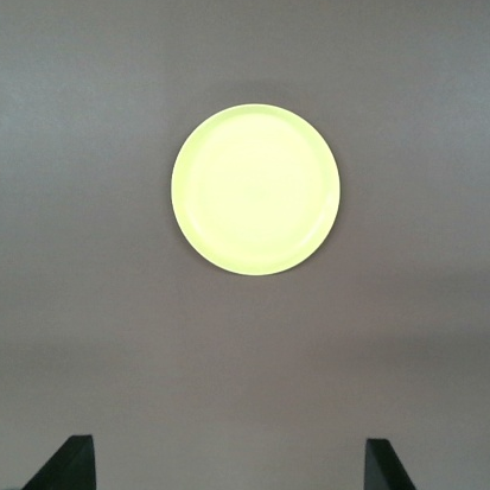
Input: The yellow plate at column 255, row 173 is the target. How far do I shift sideways and vertically to align?
Options: right by 4 millimeters; up by 140 millimeters | right by 4 millimeters; down by 140 millimeters
Output: right by 4 millimeters; up by 140 millimeters
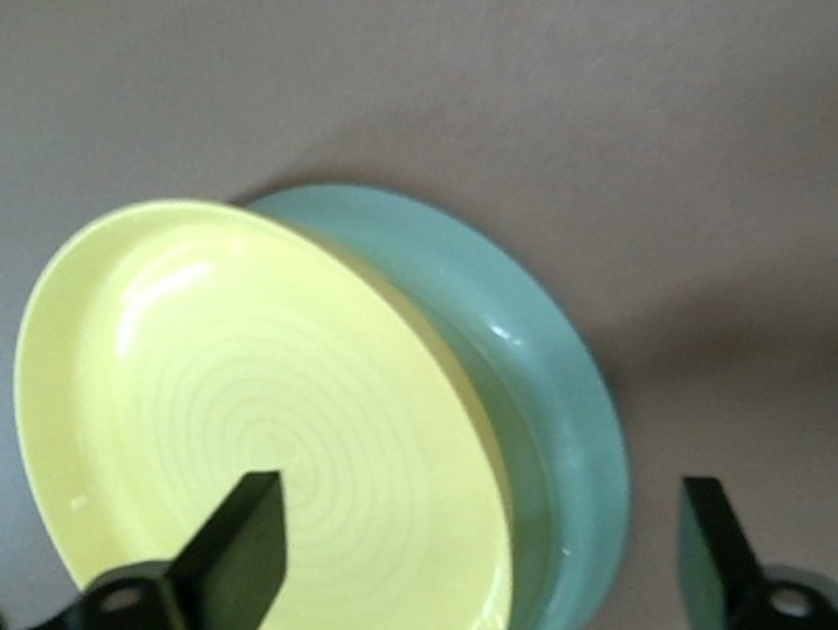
Input: The yellow plate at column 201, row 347 is the target. How far do I shift sideways and vertically to align?
Options: left by 94 millimeters; up by 8 millimeters | right by 94 millimeters; up by 8 millimeters
Output: left by 94 millimeters; up by 8 millimeters
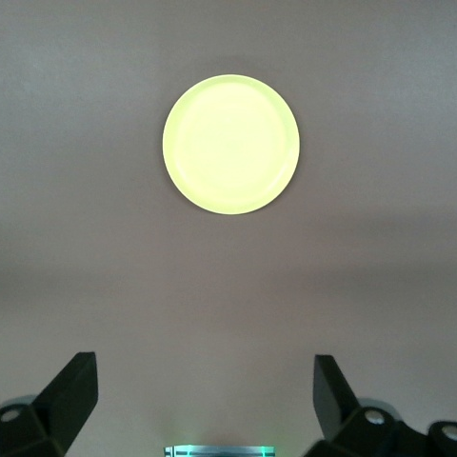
Input: The yellow plate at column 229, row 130 is the target. How far do I shift sideways and vertically to align?
Options: right by 9 millimeters; up by 155 millimeters | right by 9 millimeters; down by 155 millimeters
Output: right by 9 millimeters; up by 155 millimeters
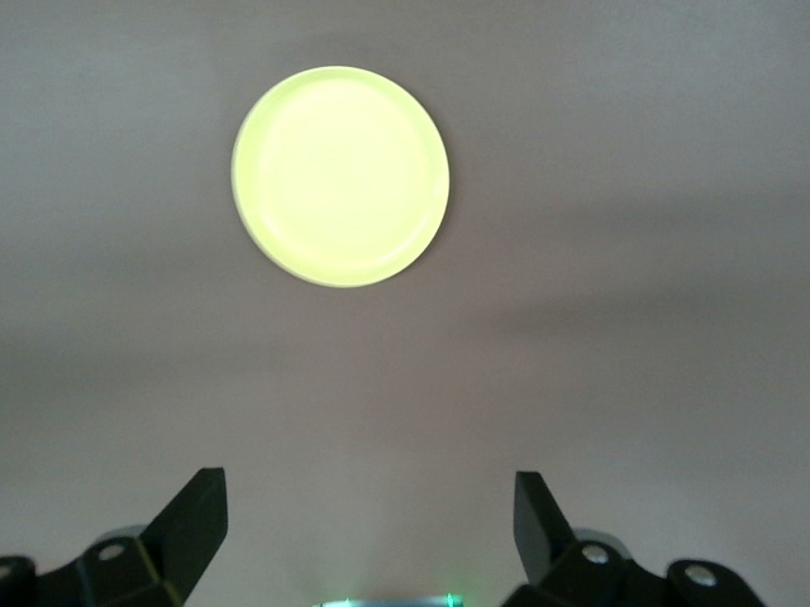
Input: The yellow plate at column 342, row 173 is the target. How far do I shift sideways and vertically to align?
Options: right by 45 millimeters; up by 144 millimeters | right by 45 millimeters; down by 144 millimeters | left by 45 millimeters; down by 144 millimeters | left by 45 millimeters; up by 144 millimeters
Output: left by 45 millimeters; up by 144 millimeters
